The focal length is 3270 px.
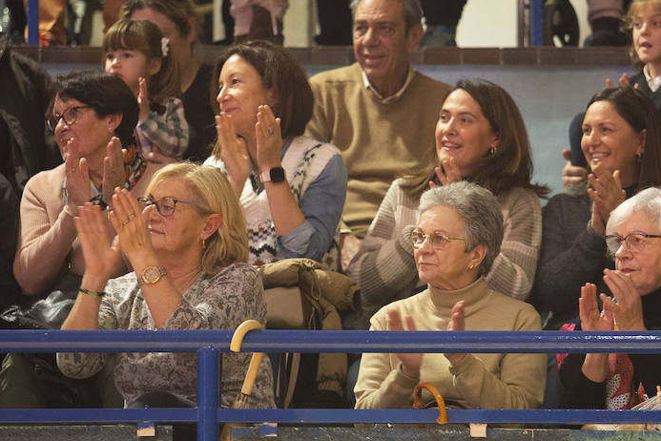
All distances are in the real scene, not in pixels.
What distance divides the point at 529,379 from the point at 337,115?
339cm

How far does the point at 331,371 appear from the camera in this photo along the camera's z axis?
29.7ft

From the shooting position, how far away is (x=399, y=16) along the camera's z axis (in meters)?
11.6

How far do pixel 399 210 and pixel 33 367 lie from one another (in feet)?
6.30

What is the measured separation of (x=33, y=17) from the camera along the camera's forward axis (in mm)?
12843

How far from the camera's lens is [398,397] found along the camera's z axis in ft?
27.1

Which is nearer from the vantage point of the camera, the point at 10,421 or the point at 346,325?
the point at 10,421

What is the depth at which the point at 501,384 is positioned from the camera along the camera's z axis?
27.1 ft

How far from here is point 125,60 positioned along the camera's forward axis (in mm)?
11340

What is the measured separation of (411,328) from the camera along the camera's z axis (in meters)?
8.54

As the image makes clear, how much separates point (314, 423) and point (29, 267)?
8.18ft

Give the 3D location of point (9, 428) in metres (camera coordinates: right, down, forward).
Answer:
(-0.72, 0.47, 7.40)

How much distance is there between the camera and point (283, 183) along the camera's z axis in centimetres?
985

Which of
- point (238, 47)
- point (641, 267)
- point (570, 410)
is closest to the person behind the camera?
point (570, 410)

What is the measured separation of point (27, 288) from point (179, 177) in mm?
1374

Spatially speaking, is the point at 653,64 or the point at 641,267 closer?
the point at 641,267

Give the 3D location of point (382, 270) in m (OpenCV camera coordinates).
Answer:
(0.16, 0.15, 9.98)

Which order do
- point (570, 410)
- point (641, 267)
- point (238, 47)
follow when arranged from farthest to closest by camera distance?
point (238, 47)
point (641, 267)
point (570, 410)

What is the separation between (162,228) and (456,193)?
1.04 metres

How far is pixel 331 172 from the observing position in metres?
10.3

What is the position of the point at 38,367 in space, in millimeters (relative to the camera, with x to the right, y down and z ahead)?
(-794, 398, 8931)

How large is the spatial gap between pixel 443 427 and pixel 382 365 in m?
1.30

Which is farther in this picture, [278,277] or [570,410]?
[278,277]
